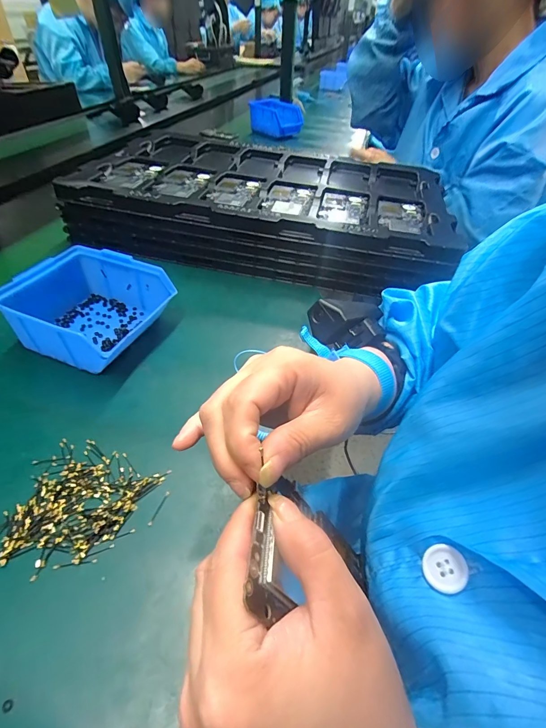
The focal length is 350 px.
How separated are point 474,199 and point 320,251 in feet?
1.355

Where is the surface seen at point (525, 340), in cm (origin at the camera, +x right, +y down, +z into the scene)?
(12.1, -1.1, 16.6)

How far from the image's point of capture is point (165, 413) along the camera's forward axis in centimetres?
32.5

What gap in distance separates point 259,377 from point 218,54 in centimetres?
264.9

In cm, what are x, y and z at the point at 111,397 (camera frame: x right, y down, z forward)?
(-15.7, 3.3, 33.6)

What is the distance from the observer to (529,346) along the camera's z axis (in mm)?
166

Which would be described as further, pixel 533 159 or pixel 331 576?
pixel 533 159

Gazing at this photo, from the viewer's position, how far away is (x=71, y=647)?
0.206 m

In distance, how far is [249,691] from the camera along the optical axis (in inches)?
4.06

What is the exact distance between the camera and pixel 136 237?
489mm

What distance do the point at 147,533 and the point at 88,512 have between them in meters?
0.048

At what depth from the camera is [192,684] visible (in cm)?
11.4

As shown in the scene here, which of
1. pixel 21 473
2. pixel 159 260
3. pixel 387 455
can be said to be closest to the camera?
pixel 387 455

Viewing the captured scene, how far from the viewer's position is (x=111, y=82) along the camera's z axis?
1423 millimetres

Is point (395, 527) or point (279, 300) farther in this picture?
point (279, 300)

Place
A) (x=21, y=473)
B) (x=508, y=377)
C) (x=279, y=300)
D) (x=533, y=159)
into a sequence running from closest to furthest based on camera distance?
(x=508, y=377)
(x=21, y=473)
(x=279, y=300)
(x=533, y=159)

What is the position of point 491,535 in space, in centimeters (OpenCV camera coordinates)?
(10.1, 8.0, 16.1)

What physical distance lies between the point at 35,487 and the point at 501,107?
0.843 meters

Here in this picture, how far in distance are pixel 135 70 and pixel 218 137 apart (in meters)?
0.926

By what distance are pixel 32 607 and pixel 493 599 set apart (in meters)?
0.259

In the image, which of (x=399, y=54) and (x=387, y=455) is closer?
(x=387, y=455)

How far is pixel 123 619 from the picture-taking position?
0.711 ft

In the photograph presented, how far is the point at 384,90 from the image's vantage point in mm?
755
